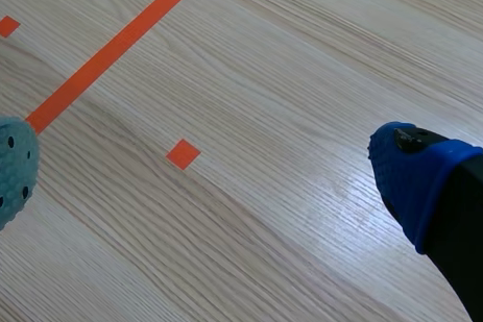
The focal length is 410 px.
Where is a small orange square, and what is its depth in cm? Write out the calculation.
Pixel: (184, 153)
Edges: (174, 164), (191, 145)
Apparent size = √((191 - 174)² + (164 - 145)²) = 25 px
Physical size ≈ 2.1 cm
Depth = focal length × physical size / apparent size = 410 × 2.1 / 25 = 34.4 cm
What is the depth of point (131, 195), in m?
0.317
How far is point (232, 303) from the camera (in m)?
0.282
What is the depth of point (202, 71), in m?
0.367
